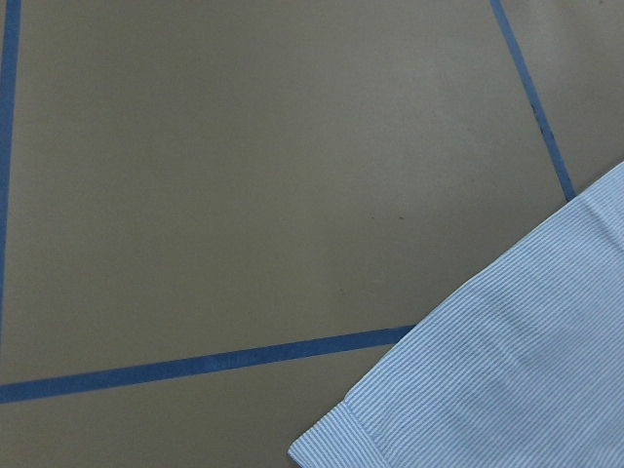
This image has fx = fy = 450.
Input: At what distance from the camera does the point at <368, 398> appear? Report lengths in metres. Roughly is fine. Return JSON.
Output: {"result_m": 0.27}
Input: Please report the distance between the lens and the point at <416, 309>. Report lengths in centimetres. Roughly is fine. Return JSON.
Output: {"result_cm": 30}
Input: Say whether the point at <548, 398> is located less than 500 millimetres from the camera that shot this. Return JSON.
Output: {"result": true}
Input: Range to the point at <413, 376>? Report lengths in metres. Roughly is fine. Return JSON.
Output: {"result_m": 0.28}
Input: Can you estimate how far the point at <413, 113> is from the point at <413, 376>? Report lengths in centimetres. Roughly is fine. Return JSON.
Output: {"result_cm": 20}
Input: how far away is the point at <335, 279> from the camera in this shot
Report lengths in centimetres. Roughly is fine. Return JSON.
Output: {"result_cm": 30}
